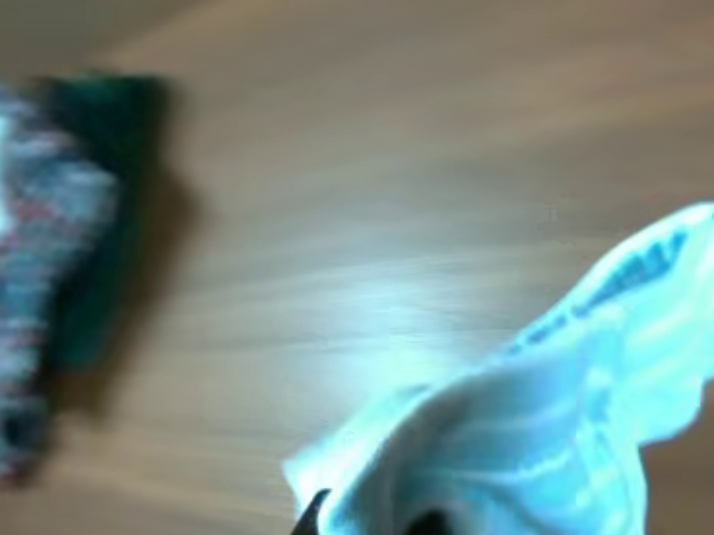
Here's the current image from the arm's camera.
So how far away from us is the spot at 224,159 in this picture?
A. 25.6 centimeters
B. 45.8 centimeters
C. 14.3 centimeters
B. 45.8 centimeters

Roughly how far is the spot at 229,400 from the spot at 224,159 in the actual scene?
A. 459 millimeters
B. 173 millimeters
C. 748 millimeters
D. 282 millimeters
B. 173 millimeters

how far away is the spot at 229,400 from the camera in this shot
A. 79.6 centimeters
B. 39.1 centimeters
B. 39.1 centimeters

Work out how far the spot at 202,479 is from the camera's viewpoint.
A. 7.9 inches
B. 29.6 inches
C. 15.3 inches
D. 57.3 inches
C. 15.3 inches

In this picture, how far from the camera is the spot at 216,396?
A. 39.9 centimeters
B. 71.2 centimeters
A. 39.9 centimeters

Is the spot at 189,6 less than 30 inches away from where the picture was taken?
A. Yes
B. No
A. Yes

